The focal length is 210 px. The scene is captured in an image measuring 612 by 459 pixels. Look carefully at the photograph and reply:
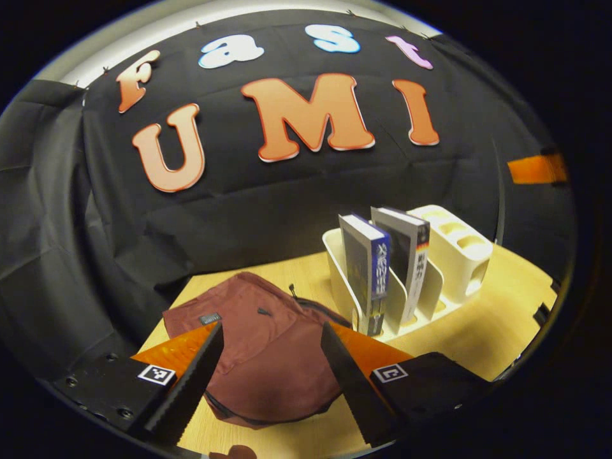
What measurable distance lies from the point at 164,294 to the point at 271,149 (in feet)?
2.325

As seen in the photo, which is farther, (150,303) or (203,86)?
(150,303)

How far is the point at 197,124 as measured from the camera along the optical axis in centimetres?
48.0

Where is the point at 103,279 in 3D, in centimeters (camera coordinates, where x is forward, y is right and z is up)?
(42.5, -69.5, -20.2)

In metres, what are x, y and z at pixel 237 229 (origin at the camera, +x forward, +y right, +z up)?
(0.655, -0.229, 0.002)

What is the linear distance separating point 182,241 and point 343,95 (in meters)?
0.786

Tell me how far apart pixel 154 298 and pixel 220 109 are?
779mm

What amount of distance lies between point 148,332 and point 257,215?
672 mm

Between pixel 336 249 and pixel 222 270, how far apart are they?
47.5cm

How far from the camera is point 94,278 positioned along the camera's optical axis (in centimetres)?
38.8

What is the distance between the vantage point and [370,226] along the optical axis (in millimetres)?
331

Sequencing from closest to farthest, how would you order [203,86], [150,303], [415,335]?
1. [415,335]
2. [203,86]
3. [150,303]

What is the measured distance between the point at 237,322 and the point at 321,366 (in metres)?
0.209

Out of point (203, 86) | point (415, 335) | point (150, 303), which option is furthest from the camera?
point (150, 303)

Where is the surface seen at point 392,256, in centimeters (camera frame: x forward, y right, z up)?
(39.5, 18.2, -6.1)

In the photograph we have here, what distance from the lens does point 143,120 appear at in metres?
0.424

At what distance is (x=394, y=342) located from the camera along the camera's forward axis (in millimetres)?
315

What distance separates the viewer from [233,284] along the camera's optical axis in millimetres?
486

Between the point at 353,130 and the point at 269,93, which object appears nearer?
the point at 269,93

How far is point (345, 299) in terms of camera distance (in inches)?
14.72

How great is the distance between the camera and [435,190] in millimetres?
735

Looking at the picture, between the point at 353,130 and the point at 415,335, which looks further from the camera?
the point at 353,130

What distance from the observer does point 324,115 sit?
52.8cm
